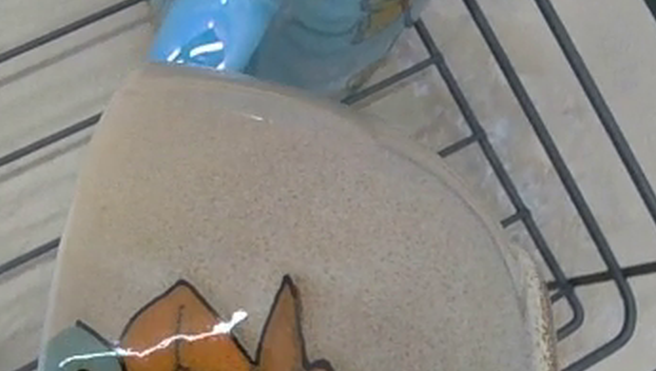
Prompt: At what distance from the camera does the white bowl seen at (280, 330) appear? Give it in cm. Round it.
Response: 9

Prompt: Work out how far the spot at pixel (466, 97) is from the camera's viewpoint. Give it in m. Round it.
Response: 0.31

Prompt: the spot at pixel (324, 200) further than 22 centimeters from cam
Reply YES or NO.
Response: NO

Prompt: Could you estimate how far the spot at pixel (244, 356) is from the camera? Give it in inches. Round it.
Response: 4

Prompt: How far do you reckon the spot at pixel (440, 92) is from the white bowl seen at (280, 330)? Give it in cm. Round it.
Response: 22

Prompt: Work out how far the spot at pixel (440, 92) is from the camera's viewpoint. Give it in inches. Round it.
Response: 12

